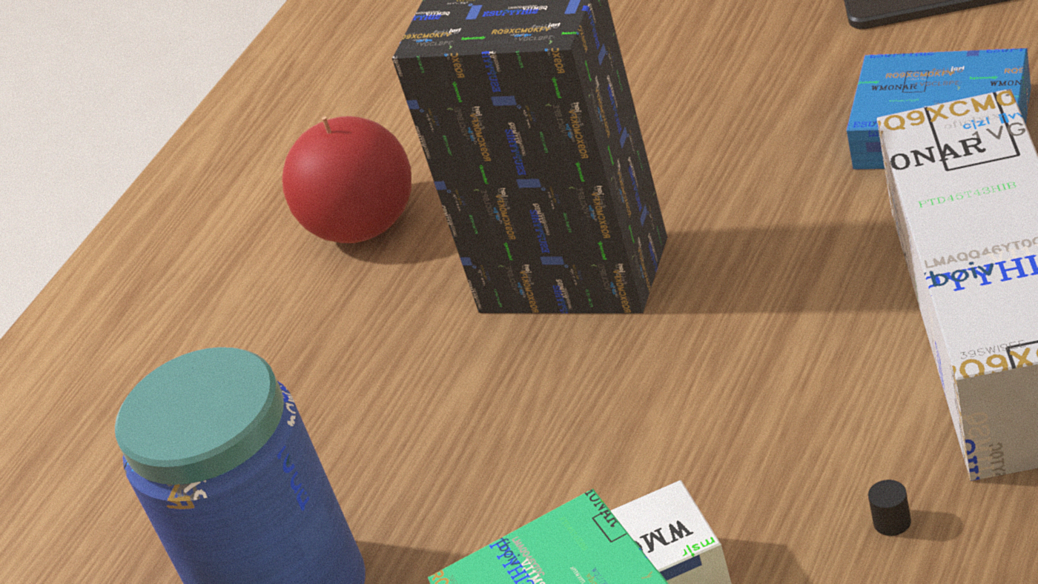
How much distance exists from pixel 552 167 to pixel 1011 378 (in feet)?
0.840

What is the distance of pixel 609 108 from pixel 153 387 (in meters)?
0.270

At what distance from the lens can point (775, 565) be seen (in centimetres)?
88.2

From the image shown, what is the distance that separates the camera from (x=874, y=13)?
46.37 inches

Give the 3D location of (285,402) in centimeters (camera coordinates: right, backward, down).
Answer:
(-10.3, -86.8, 4.9)

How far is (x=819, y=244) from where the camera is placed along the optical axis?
1.042 metres

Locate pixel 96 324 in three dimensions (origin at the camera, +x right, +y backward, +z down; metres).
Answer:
(-0.247, -1.146, 0.019)

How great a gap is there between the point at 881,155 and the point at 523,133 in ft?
0.720

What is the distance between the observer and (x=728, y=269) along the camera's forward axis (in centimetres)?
104.5

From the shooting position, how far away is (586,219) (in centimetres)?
99.9

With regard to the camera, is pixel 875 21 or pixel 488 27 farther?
pixel 875 21

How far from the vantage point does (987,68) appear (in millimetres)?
1076

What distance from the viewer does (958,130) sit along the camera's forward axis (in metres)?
0.981

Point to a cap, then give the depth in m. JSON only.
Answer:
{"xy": [890, 508], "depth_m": 0.867}

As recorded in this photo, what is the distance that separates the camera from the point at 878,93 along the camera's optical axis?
1083mm

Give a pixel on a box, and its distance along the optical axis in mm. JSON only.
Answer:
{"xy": [534, 153], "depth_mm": 978}

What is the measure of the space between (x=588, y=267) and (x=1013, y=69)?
26.2cm

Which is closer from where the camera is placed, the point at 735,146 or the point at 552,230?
the point at 552,230

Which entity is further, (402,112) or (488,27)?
(402,112)
